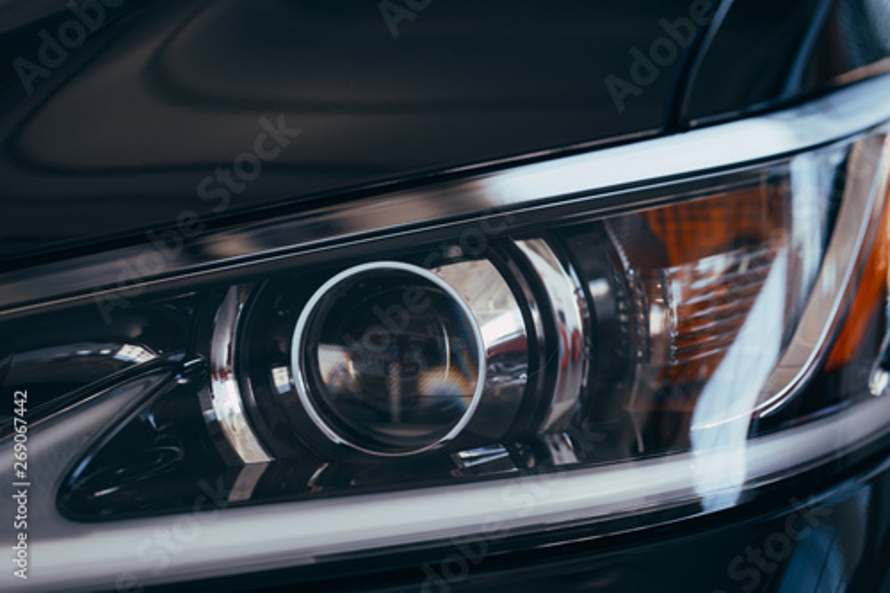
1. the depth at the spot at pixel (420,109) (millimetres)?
Looks like 475mm.
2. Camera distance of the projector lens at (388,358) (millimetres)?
I'd estimate 475mm.
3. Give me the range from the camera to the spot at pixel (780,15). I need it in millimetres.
I'd say 469mm.
